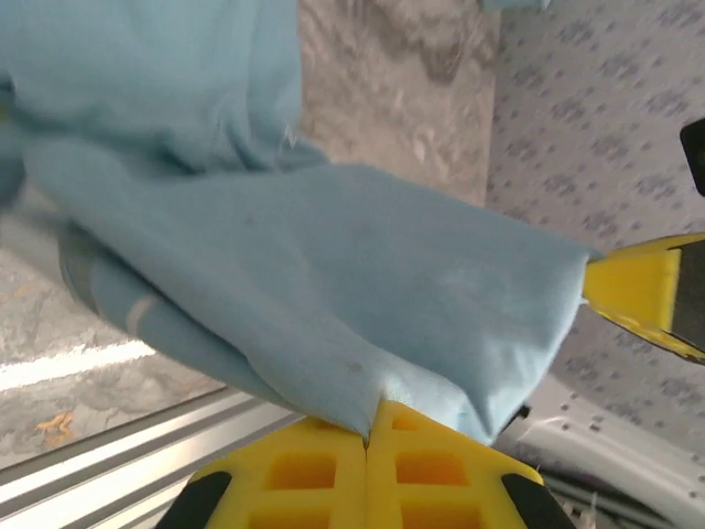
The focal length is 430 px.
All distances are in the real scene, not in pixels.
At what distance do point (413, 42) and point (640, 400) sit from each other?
0.590 m

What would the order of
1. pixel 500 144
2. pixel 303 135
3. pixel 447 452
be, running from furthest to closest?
pixel 500 144 > pixel 303 135 > pixel 447 452

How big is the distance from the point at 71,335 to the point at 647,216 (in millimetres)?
699

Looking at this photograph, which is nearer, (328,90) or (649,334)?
(649,334)

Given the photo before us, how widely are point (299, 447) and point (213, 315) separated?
1.95 inches

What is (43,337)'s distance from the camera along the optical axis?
216 mm

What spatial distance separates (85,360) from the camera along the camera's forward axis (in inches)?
9.19

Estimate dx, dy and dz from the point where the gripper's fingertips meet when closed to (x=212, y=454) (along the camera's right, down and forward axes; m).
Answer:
(-0.108, 0.103, 0.220)

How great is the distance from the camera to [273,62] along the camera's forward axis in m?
0.293

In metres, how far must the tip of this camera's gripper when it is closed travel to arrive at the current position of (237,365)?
0.035

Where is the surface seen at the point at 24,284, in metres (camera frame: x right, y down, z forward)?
(-0.161, 0.010, 0.207)

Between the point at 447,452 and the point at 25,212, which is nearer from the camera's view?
the point at 447,452

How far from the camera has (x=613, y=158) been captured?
637 mm

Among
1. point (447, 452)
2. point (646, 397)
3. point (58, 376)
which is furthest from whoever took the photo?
point (646, 397)

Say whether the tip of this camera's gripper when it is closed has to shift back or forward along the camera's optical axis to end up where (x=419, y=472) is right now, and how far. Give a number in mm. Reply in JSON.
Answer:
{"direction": "back", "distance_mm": 22}

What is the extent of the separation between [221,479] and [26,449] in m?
0.223

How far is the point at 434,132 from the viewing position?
0.525 metres

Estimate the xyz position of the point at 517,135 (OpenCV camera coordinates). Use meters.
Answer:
(0.265, -0.216, 0.715)

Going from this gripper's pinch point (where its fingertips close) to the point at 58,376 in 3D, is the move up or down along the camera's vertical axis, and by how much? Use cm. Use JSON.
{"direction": "down", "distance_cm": 2.3}

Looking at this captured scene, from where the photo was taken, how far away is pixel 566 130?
671 millimetres

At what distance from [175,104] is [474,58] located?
48.4cm

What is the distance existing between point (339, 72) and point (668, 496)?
1.515 ft

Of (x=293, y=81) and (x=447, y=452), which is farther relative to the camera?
(x=293, y=81)

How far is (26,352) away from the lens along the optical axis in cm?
21.1

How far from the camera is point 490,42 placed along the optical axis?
629mm

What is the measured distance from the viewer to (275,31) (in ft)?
0.963

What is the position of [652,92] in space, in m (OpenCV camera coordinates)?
(0.417, -0.245, 0.604)
